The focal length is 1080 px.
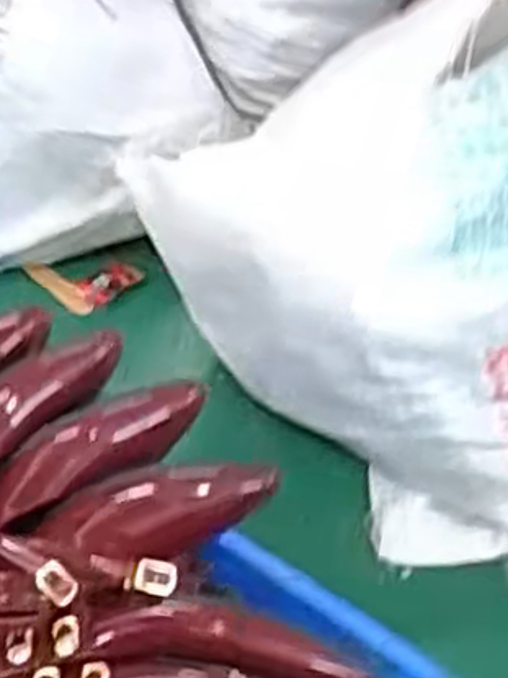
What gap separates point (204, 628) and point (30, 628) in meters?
0.082

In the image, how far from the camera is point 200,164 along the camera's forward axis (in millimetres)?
726

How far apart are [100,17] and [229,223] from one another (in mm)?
328

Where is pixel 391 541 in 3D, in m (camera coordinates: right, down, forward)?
(0.099, 0.145, 0.789)

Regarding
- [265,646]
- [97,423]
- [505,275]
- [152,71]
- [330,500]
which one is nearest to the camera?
[265,646]

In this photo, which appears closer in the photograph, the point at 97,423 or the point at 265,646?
the point at 265,646

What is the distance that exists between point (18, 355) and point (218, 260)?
0.213 m

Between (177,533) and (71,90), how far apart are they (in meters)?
0.486

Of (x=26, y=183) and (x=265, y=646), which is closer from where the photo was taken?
(x=265, y=646)

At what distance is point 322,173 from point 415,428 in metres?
0.189

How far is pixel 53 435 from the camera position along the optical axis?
1.816 ft

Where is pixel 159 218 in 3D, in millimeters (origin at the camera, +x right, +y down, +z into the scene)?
(-70, -89, 785)

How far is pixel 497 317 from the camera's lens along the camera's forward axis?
0.732 meters

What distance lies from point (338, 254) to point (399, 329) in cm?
6.5

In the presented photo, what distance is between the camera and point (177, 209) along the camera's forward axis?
749 millimetres

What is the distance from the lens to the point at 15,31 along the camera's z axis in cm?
82.6

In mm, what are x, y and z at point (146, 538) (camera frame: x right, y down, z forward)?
(-51, 93, 514)

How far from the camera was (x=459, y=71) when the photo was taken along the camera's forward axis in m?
0.758

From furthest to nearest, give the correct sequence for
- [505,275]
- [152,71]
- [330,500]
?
[152,71]
[330,500]
[505,275]

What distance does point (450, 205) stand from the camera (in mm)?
713

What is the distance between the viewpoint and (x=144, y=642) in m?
0.500

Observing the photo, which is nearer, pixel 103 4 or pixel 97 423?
pixel 97 423

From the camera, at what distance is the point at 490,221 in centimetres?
71.7
